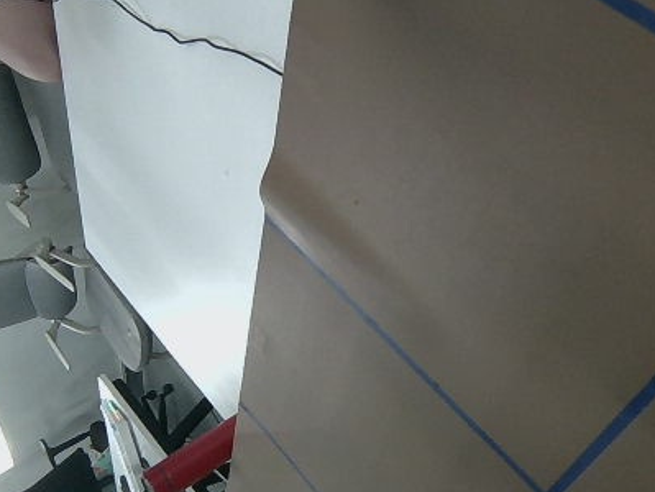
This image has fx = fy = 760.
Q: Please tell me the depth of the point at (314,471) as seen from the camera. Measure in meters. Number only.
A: 1.010
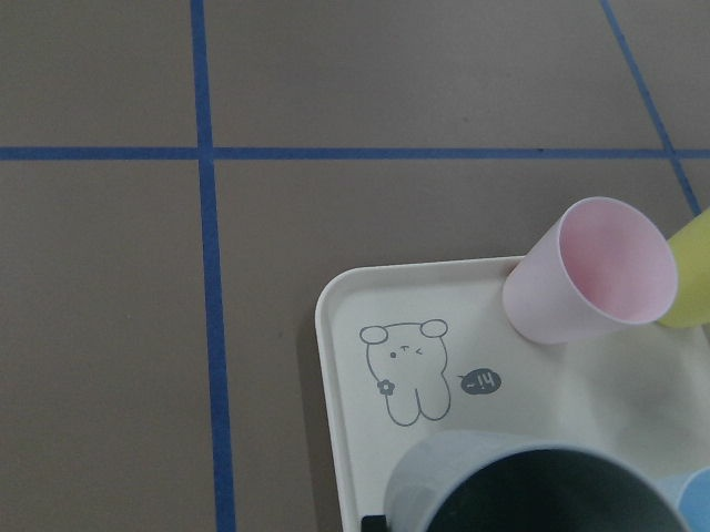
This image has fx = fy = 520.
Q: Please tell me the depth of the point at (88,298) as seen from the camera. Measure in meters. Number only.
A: 0.304
